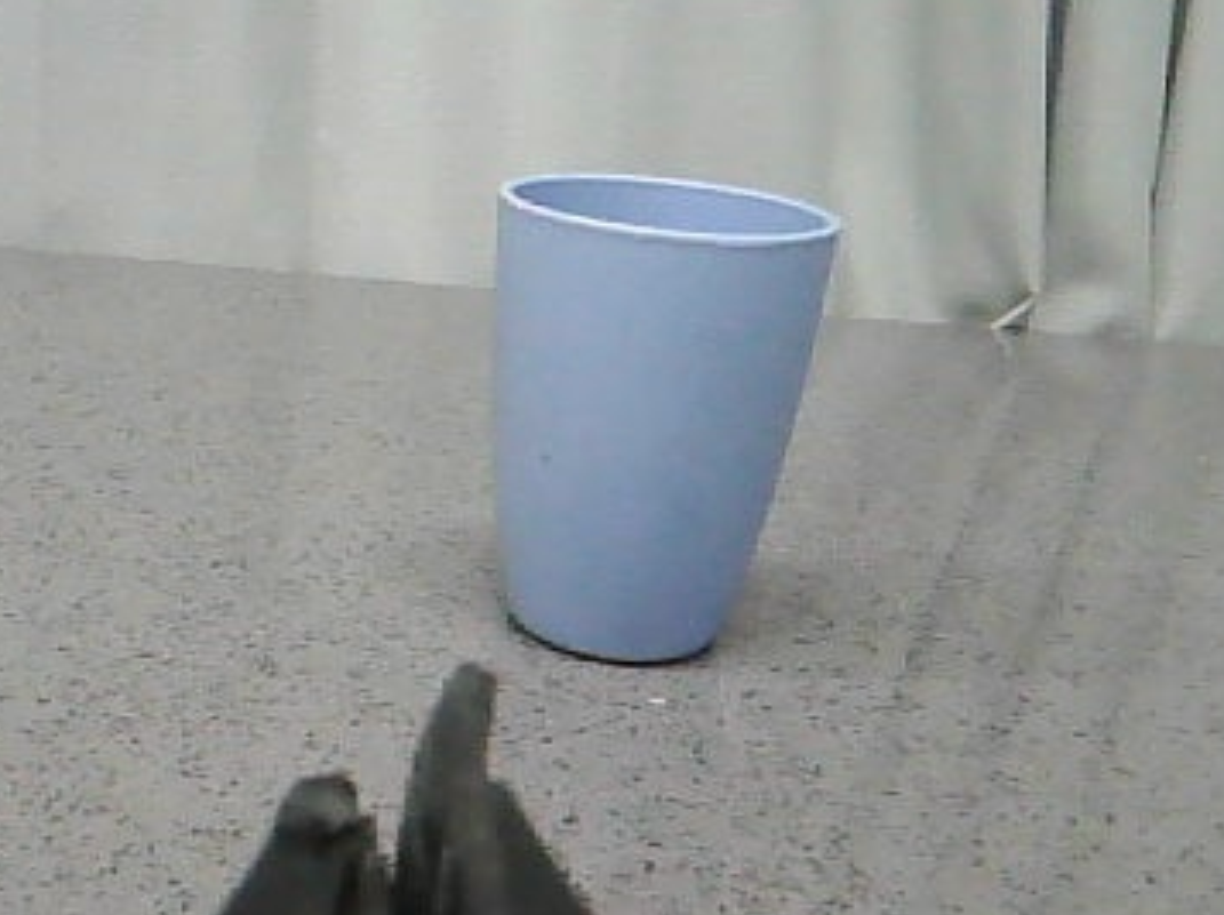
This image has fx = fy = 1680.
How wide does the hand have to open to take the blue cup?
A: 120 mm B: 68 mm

B

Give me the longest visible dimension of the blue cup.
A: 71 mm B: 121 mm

B

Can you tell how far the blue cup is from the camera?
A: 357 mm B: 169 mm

A

